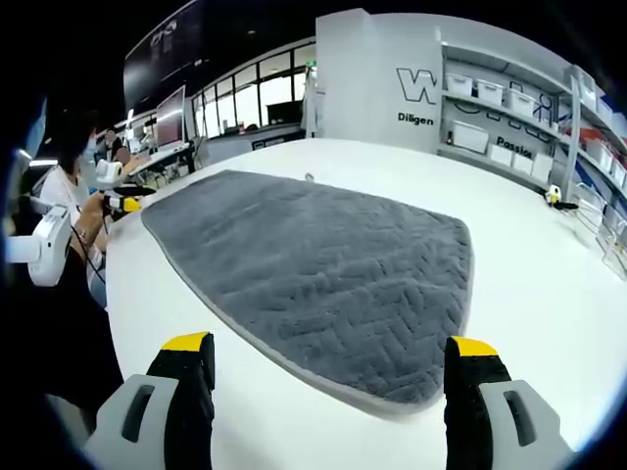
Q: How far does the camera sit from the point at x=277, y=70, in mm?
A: 3044 millimetres
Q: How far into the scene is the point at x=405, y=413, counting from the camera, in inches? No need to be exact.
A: 4 inches
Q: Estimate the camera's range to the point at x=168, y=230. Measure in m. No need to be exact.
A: 0.32 metres
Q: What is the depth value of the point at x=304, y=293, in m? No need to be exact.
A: 0.20 metres
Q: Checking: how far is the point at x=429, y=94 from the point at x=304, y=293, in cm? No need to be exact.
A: 275 centimetres
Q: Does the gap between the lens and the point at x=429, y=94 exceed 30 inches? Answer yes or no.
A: yes
